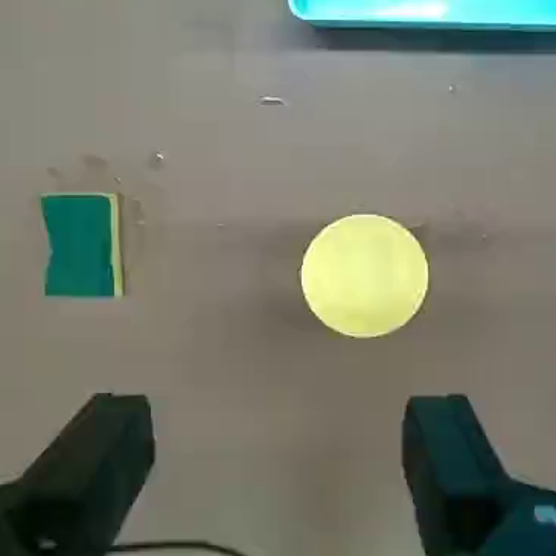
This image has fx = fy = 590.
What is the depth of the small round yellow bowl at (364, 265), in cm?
55.3
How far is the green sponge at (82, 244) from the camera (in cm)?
61.3
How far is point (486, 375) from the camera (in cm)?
61.8
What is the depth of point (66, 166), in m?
0.587
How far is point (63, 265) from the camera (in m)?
0.606
